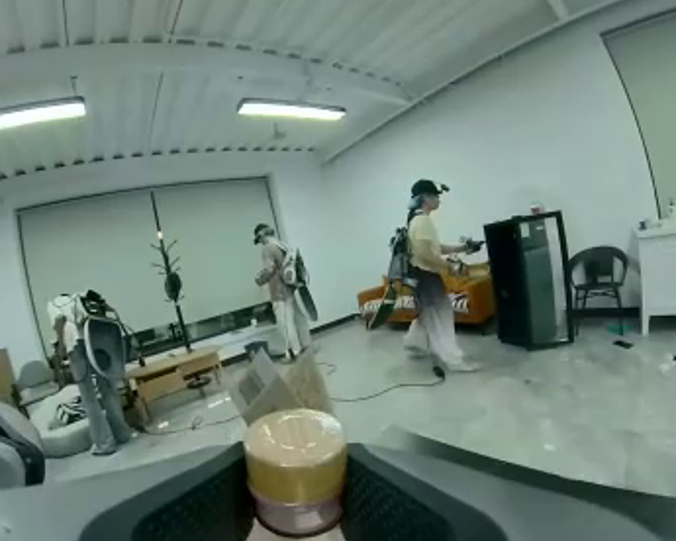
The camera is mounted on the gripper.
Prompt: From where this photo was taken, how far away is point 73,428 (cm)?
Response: 162.6 centimetres

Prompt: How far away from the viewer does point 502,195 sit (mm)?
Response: 2937 millimetres

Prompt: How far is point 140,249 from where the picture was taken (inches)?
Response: 129.1 inches

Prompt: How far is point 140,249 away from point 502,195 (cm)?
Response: 424.5 centimetres

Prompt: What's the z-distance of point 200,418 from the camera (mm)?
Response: 2089 millimetres

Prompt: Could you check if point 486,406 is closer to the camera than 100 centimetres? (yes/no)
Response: no

